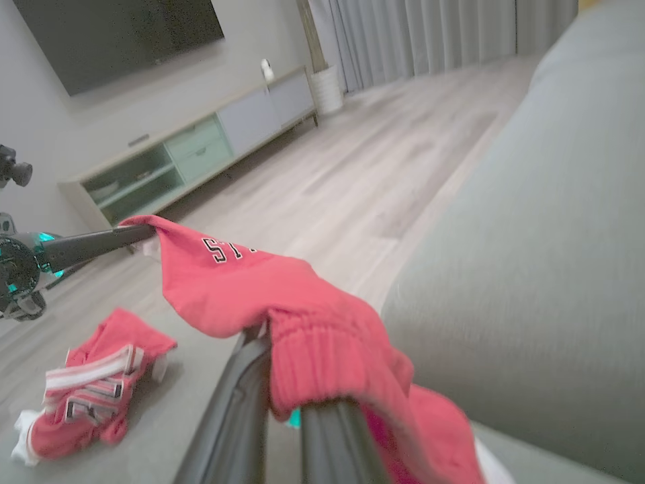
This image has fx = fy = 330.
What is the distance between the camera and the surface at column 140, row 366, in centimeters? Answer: The camera is 37.6 centimeters from the surface at column 140, row 366.
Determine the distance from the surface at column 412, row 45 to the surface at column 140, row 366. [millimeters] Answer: The distance is about 3782 millimeters.
